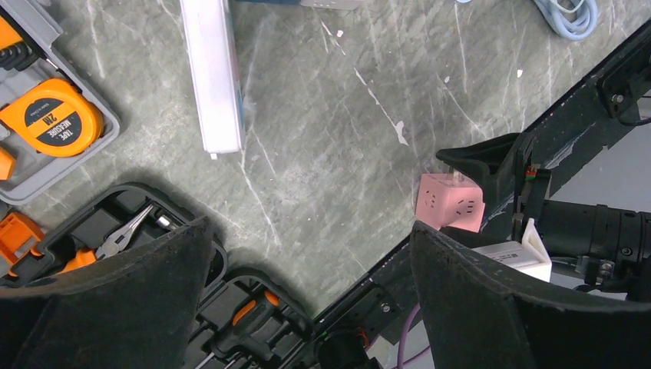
**Which way, left or right in the camera's view, would the power strip move if kicked on the side turned away from the orange tape measure?**
left

**Which side of centre, left or right, is the only one the orange tape measure is present in?**
left

**To remove the power strip from the shot by discarding one half, left or right, which half goes?**
left

